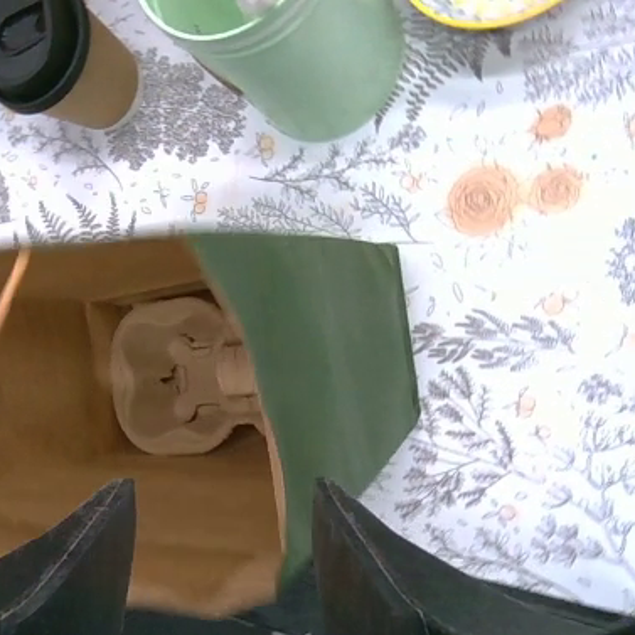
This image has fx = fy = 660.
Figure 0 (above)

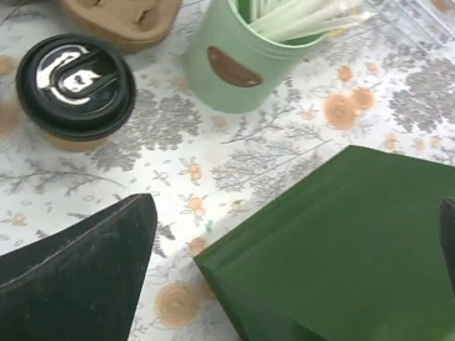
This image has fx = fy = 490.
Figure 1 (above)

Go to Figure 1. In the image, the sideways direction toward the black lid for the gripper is left.
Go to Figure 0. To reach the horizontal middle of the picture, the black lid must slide right.
